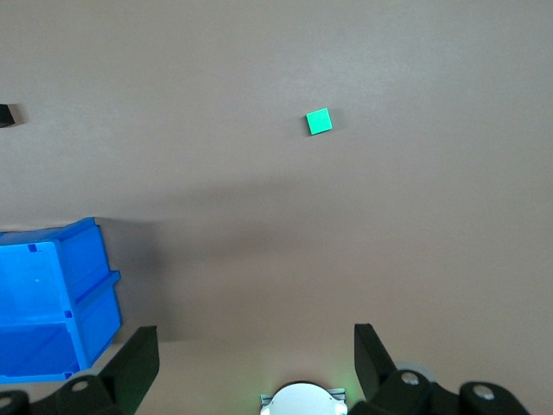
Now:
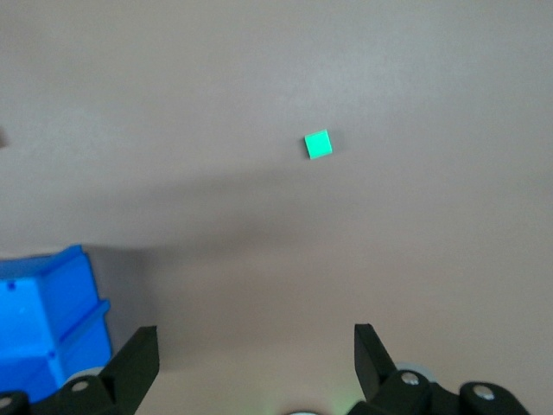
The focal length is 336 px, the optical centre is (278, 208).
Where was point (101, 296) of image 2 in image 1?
[112, 267]
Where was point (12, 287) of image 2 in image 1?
[33, 248]
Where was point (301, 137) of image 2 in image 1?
[303, 115]
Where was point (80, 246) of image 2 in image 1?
[93, 219]
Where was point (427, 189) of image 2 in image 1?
[422, 166]
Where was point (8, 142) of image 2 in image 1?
[27, 117]
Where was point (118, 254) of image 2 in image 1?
[129, 227]
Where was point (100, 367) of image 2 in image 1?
[111, 333]
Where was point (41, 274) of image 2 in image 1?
[59, 239]
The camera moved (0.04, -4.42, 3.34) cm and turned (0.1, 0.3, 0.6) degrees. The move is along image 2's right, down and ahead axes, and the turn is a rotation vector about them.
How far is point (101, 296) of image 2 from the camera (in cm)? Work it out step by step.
Same point in image 1: (112, 267)
Lens distortion: small
With the camera's turn undone = (112, 267) rotated by (-0.1, -0.3, -0.6) degrees = (110, 270)
Parallax in y = 270 - 296 = -26 px
Pixels from centre = 270 - 208 = 62 px
Depth = (focal length * move down - pixels from centre * move ahead) / parallax = (336 * (-4.42) - 62 * 3.34) / (-26) = (-1485.12 - 207.08) / (-26) = -1692.2 / (-26) = 65.1 cm
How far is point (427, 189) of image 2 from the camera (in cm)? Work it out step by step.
Same point in image 1: (422, 166)
Lens distortion: small
With the camera's turn undone = (422, 166) rotated by (-0.1, -0.3, -0.6) degrees = (419, 165)
Parallax in y = 165 - 189 = -24 px
Pixels from centre = 165 - 208 = -43 px
Depth = (focal length * move down - pixels from centre * move ahead) / parallax = (336 * (-4.42) - (-43) * 3.34) / (-24) = (-1485.12 - (-143.62)) / (-24) = -1341.5 / (-24) = 55.9 cm
